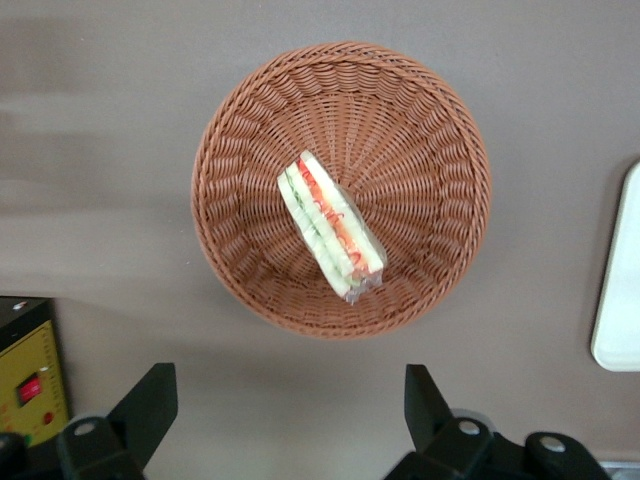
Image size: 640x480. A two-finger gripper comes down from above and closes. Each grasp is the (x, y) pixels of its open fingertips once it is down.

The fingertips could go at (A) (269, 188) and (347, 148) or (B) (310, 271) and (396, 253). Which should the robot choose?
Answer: B

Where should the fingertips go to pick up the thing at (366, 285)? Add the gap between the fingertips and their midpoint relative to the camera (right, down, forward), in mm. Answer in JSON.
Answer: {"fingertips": [[308, 275], [378, 214]], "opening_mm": 83, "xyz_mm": [18, 0, 347]}

